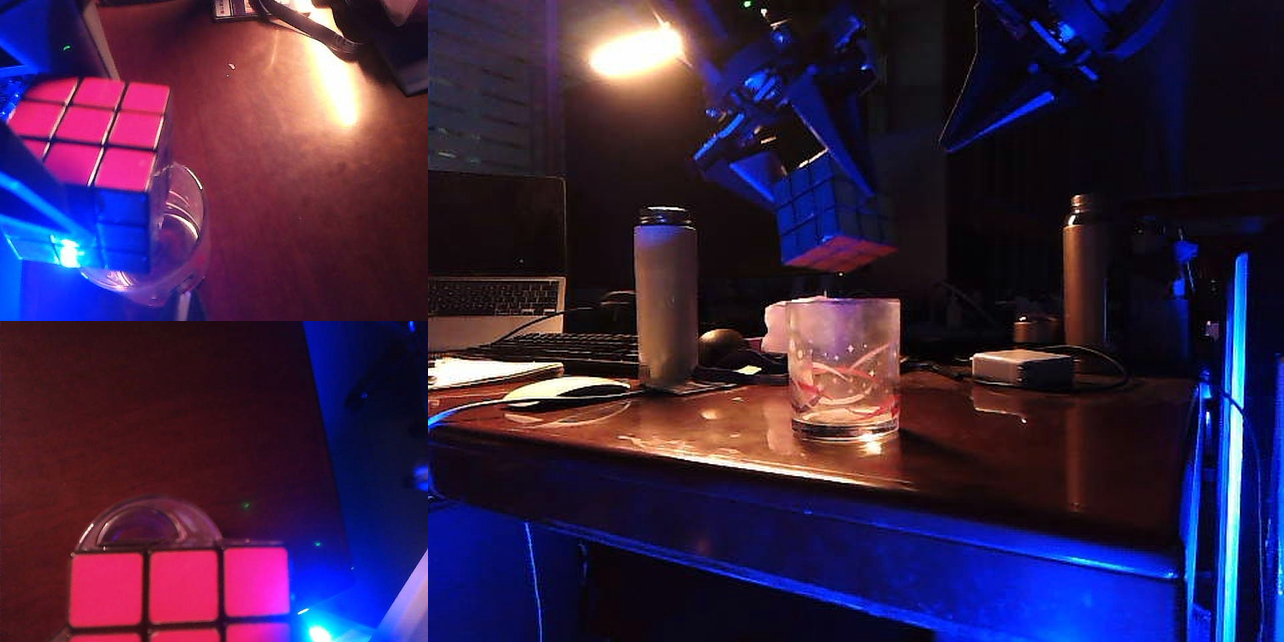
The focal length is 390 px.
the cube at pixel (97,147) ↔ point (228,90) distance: 24.3 cm.
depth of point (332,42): 38.9 cm.
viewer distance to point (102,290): 29.3 cm.
